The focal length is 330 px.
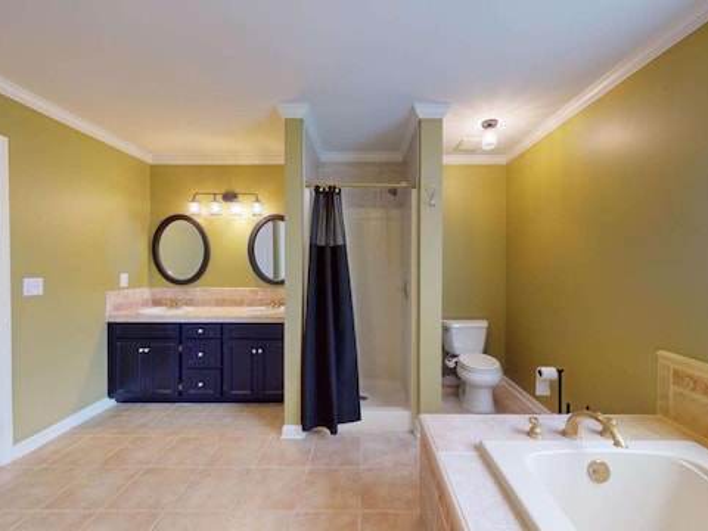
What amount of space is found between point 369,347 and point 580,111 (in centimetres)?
259

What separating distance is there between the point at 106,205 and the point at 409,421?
3134 millimetres

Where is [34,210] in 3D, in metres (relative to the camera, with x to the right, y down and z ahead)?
(-2.17, -0.38, 2.35)

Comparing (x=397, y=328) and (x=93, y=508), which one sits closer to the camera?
(x=93, y=508)

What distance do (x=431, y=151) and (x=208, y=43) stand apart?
4.87 feet

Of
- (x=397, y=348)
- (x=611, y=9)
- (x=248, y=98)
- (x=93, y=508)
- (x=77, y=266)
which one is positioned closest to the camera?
(x=611, y=9)

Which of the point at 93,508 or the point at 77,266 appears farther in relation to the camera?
the point at 77,266

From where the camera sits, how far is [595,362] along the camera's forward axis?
2.03m

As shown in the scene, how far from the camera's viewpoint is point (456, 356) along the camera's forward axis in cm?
307

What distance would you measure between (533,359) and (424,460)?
1.76m

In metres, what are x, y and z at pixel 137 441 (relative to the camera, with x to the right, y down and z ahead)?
(-1.53, 1.25, 2.42)

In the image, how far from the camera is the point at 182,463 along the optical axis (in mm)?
2150

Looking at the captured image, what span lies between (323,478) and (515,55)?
2.61 metres

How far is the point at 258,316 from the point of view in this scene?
3052mm

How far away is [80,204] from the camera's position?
2.72 metres

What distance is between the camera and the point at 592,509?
1.24 meters

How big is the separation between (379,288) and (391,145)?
4.53 feet

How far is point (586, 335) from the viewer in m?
2.12

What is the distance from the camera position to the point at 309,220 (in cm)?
256

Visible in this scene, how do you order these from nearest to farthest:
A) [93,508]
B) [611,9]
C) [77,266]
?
[611,9]
[93,508]
[77,266]

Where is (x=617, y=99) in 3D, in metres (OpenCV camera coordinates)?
(1.50, -0.94, 1.85)

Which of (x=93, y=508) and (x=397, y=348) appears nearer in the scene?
(x=93, y=508)

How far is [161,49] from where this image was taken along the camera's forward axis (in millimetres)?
1756
